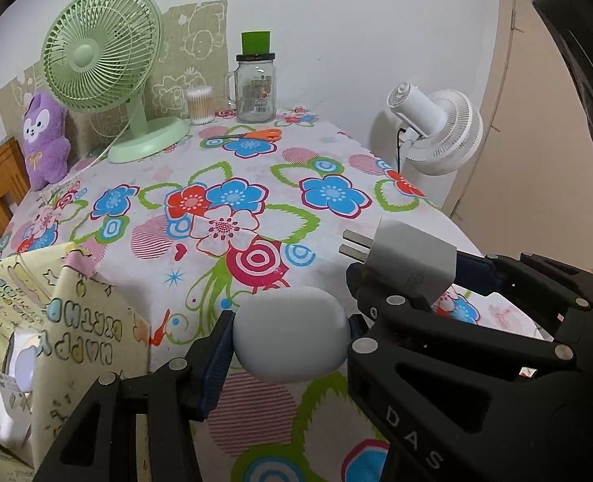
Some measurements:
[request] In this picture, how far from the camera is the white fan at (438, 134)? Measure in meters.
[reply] Roughly 0.561 m
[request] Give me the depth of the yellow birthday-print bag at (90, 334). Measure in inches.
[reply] Roughly 3.3 in
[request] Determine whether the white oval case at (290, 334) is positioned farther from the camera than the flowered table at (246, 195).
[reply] No
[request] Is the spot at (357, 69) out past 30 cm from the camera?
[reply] Yes
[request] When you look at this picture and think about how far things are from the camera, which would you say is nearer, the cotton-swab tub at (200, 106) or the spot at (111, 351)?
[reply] The spot at (111, 351)
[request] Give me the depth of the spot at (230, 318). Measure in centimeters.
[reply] Roughly 10.6 cm
